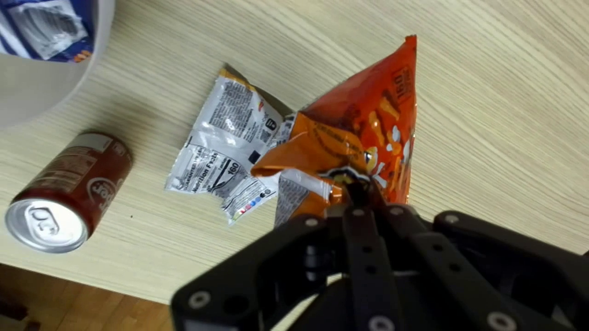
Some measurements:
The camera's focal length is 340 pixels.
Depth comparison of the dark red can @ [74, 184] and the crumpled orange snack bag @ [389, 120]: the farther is the dark red can.
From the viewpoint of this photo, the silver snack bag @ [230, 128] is 31 cm away.
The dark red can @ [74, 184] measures 6 cm across.
